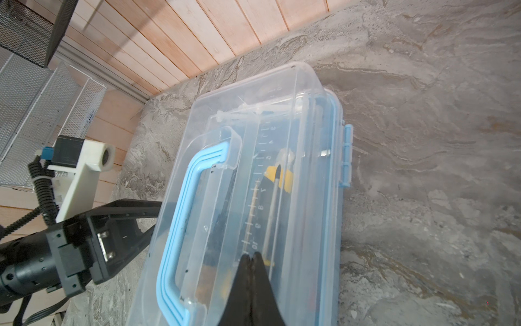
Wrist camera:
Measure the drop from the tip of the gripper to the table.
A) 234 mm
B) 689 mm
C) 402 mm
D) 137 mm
D

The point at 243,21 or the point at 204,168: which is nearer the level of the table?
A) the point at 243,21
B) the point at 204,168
A

